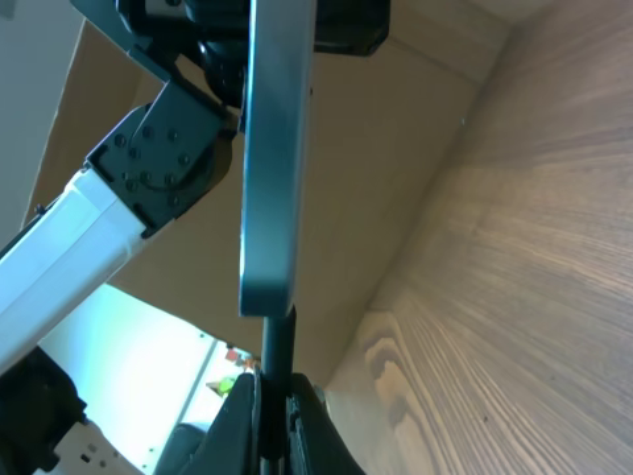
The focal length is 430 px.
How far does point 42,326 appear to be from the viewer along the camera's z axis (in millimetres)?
255

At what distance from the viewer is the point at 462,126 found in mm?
830

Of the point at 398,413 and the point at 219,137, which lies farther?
the point at 398,413

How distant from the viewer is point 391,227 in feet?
2.819

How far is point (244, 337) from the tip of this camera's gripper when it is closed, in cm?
79.9

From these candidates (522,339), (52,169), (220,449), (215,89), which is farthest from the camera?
(52,169)

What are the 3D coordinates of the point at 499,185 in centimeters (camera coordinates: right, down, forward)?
(24.0, -6.9, 59.1)

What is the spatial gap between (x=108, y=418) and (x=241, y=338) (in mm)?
2361

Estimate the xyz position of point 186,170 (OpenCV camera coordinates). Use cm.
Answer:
(-7.2, -3.7, 23.1)

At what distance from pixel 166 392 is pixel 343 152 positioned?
2.370 meters

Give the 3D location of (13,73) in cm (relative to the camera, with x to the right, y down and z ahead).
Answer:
(-164.9, -89.7, 216.2)

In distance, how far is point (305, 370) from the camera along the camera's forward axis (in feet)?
2.942

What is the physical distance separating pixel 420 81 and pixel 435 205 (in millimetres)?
241

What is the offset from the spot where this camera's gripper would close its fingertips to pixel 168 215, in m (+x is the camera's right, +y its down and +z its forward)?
(-0.076, -0.047, 0.146)

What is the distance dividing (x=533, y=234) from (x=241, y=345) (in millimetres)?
589

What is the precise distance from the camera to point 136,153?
0.231 m

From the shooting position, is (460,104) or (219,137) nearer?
(219,137)

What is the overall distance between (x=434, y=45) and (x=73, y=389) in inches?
31.33

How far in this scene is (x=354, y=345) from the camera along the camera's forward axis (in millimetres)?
867

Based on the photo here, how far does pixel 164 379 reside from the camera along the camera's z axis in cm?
261.8

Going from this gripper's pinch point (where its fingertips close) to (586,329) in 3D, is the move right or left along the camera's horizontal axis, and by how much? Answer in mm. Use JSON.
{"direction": "right", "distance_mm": 221}

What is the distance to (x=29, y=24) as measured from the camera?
2129mm

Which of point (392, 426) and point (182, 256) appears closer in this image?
point (392, 426)

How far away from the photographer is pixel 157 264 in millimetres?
823

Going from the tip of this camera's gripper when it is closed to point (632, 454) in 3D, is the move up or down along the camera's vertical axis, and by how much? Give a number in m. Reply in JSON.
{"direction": "down", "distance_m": 0.099}

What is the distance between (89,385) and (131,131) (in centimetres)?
291.1

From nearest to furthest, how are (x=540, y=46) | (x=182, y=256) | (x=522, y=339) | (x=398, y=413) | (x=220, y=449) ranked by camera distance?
(x=220, y=449) → (x=522, y=339) → (x=398, y=413) → (x=540, y=46) → (x=182, y=256)
